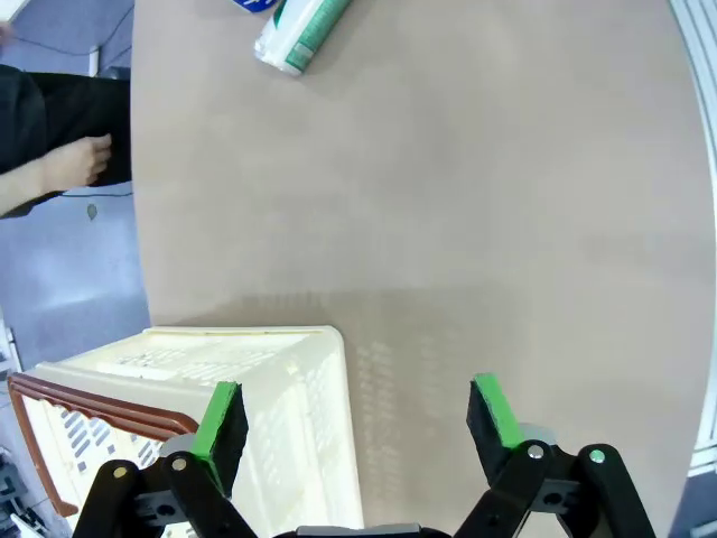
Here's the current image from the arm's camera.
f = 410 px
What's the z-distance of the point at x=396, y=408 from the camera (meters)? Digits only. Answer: 0.365
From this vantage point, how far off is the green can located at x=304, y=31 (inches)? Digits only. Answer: 11.7
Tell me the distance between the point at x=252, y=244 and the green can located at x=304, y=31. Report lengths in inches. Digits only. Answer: 8.0
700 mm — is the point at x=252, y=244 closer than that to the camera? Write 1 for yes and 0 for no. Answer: 1
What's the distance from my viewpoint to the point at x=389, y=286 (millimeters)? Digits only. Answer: 351
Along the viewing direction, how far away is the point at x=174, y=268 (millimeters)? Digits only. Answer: 423
